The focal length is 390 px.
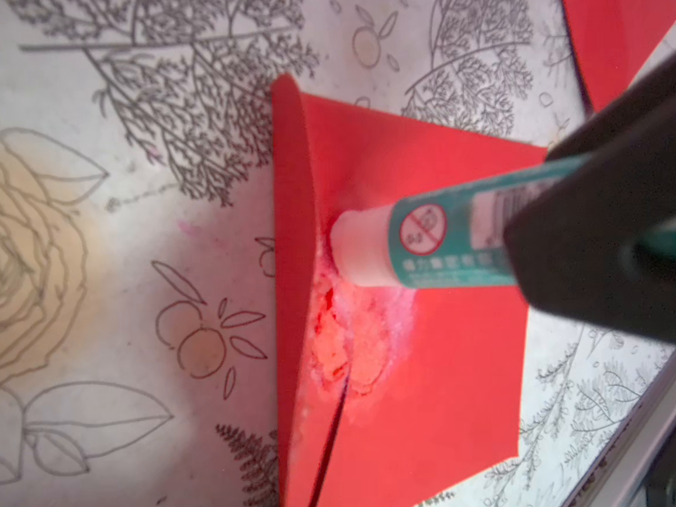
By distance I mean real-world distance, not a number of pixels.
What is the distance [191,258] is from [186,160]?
1.8 centimetres

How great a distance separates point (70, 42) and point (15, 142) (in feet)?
0.061

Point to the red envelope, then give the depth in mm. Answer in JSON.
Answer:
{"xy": [429, 398], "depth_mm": 122}

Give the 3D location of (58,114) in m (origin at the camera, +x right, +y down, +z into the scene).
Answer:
(-0.048, -0.022, 0.064)

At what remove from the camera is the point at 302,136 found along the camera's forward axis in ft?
0.277

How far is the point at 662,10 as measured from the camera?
0.216m

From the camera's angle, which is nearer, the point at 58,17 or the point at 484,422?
the point at 58,17

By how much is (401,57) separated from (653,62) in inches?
6.84

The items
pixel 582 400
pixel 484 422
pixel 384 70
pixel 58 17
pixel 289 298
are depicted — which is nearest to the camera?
pixel 58 17

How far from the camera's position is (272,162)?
0.293 feet

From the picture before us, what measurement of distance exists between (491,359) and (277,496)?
0.089 meters

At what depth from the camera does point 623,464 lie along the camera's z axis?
0.739 feet

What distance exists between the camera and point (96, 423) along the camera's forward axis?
0.066 metres

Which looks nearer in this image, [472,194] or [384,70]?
[472,194]

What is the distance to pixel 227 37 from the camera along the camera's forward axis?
0.272 ft

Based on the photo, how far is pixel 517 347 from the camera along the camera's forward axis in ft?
0.502

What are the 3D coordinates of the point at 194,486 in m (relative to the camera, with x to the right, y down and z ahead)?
(-0.031, 0.048, 0.077)

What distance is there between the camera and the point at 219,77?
8.2 centimetres
